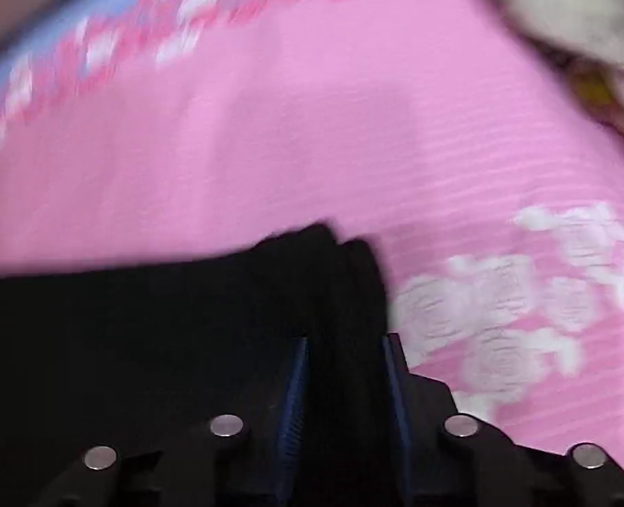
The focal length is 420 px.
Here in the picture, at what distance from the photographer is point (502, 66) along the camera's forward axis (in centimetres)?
18.2

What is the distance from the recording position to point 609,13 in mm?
153

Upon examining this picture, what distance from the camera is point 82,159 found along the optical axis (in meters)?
0.226

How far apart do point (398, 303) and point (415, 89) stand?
0.104 meters

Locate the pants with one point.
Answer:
(71, 359)

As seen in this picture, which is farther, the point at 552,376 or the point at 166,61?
the point at 166,61

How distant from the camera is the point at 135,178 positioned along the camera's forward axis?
0.667 feet

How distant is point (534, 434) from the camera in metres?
0.120

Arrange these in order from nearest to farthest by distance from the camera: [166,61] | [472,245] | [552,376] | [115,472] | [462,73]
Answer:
[115,472] → [552,376] → [472,245] → [462,73] → [166,61]

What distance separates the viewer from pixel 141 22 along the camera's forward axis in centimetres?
28.3

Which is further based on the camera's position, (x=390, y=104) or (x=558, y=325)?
(x=390, y=104)

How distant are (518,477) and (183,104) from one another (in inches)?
9.04

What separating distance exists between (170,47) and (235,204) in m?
0.153

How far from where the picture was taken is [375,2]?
22.0cm

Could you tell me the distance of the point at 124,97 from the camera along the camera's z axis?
241 mm

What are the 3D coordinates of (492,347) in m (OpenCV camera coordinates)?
(0.063, 0.034, 0.138)

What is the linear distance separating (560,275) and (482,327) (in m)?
0.037

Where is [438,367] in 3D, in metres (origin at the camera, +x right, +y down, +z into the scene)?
(0.044, 0.040, 0.140)
